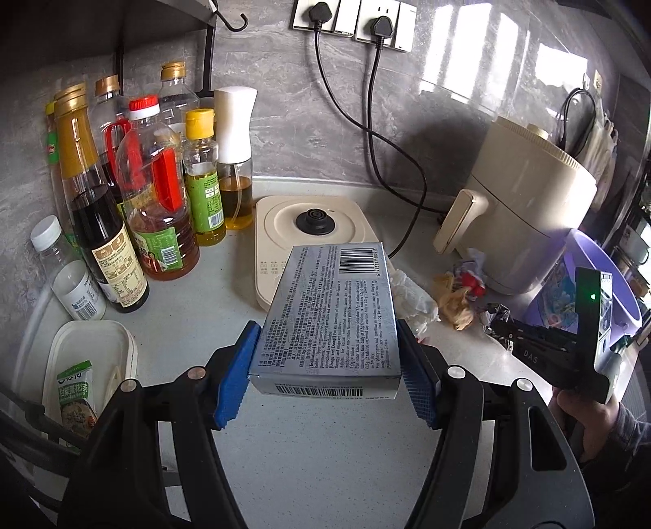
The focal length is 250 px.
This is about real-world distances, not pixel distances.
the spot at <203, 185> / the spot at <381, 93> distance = 0.296 m
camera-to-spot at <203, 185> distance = 0.273 m
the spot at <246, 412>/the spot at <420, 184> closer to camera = The spot at <246, 412>
